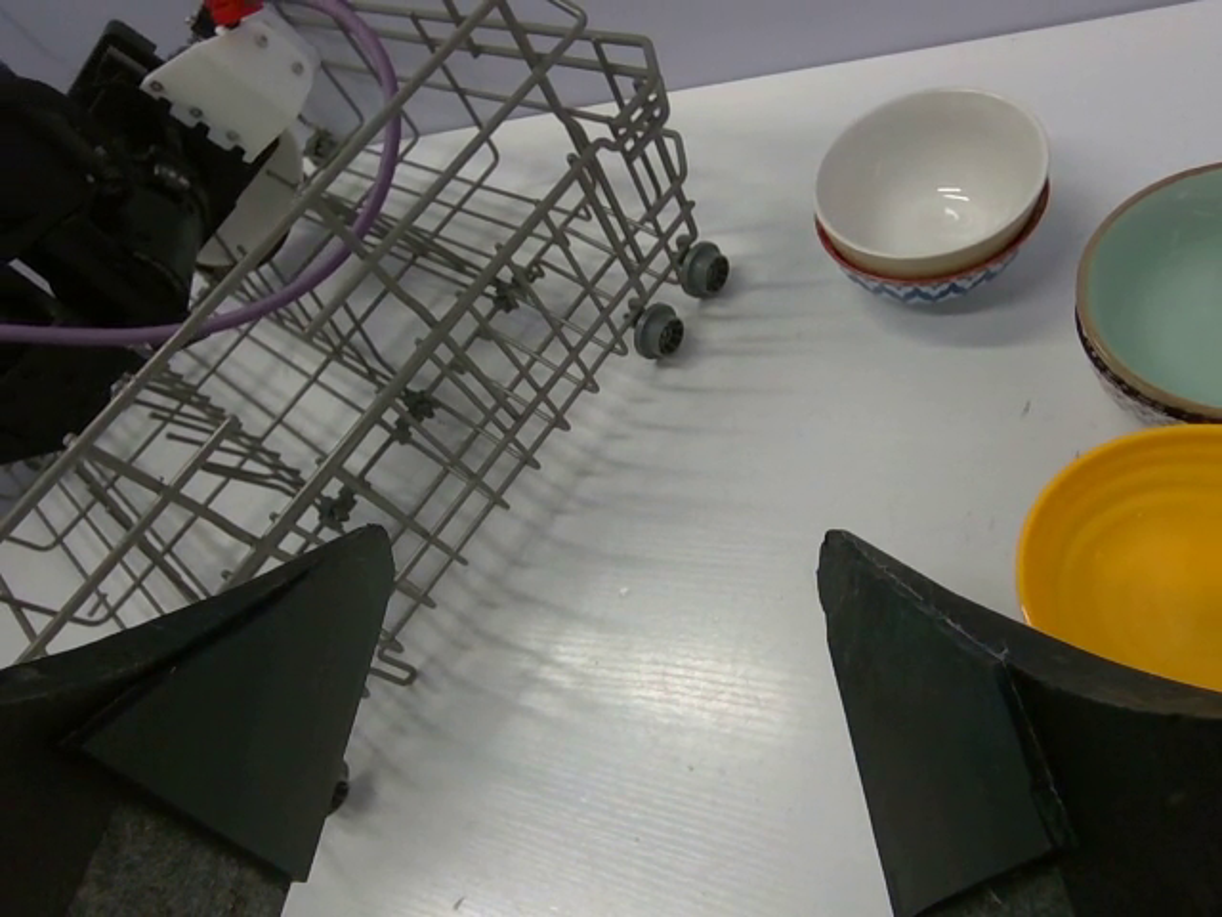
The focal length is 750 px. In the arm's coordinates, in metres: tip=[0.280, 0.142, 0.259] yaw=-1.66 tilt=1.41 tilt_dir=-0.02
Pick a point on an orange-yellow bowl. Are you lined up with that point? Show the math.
Orange-yellow bowl: at (1127, 553)
Where the gripper would land if it went straight down: (817, 742)
Offset right in the image ≈ 0.138 m
Offset up in the image ≈ 0.059 m
Image right, in the arm's axes = (cos(yaw), sin(yaw)) = (cos(-1.66), sin(-1.66)) = (-0.089, -0.996)
Image up, in the arm's axes = (-sin(yaw), cos(yaw)) = (0.996, -0.089)
Move = offset right × image right + offset up × image up = 0.138 × (-0.089, -0.996) + 0.059 × (0.996, -0.089) = (0.046, -0.143) m
Goal = tip + move = (0.280, 0.142) + (0.046, -0.143) = (0.326, -0.001) m
Distance to move = √(0.046² + (-0.143)²) = 0.150 m
Lined up (within 0.02 m)? 0.150 ≥ 0.02, so no
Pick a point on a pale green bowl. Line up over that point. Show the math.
Pale green bowl: at (1165, 289)
Where the gripper would land if it went straight down: (817, 742)
Offset right in the image ≈ 0.187 m
Offset up in the image ≈ 0.177 m
Image right, in the arm's axes = (cos(yaw), sin(yaw)) = (cos(-1.66), sin(-1.66)) = (-0.089, -0.996)
Image up, in the arm's axes = (-sin(yaw), cos(yaw)) = (0.996, -0.089)
Move = offset right × image right + offset up × image up = 0.187 × (-0.089, -0.996) + 0.177 × (0.996, -0.089) = (0.160, -0.202) m
Goal = tip + move = (0.280, 0.142) + (0.160, -0.202) = (0.440, -0.060) m
Distance to move = √(0.160² + (-0.202)²) = 0.258 m
Lined up before moving (within 0.02 m)? 0.258 ≥ 0.02, so no
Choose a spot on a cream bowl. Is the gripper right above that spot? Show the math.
Cream bowl: at (934, 174)
Where the gripper would land if it went straight down: (817, 742)
Offset right in the image ≈ 0.109 m
Offset up in the image ≈ 0.295 m
Image right, in the arm's axes = (cos(yaw), sin(yaw)) = (cos(-1.66), sin(-1.66)) = (-0.089, -0.996)
Image up, in the arm's axes = (-sin(yaw), cos(yaw)) = (0.996, -0.089)
Move = offset right × image right + offset up × image up = 0.109 × (-0.089, -0.996) + 0.295 × (0.996, -0.089) = (0.284, -0.135) m
Goal = tip + move = (0.280, 0.142) + (0.284, -0.135) = (0.564, 0.007) m
Distance to move = √(0.284² + (-0.135)²) = 0.314 m
Lined up (within 0.02 m)? 0.314 ≥ 0.02, so no
